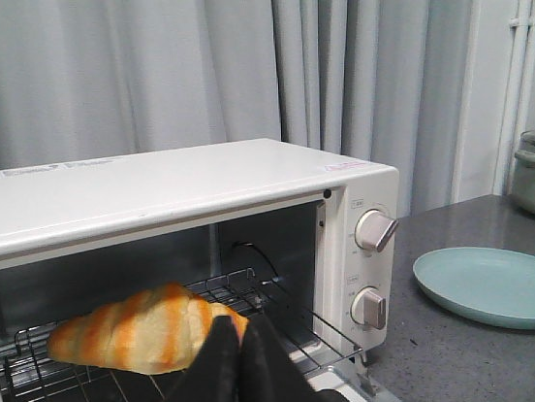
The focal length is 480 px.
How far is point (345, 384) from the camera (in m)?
0.396
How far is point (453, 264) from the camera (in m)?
0.655
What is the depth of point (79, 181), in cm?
39.2
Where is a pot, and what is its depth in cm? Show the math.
Pixel: (532, 175)
Opposite edges: (529, 131), (529, 212)
Size in the image = 212 − 131 = 81 px
Actual size ≈ 14.8 cm
Distance = focal length × actual size ÷ size in the image = 480 × 14.8 ÷ 81 = 87.7 cm
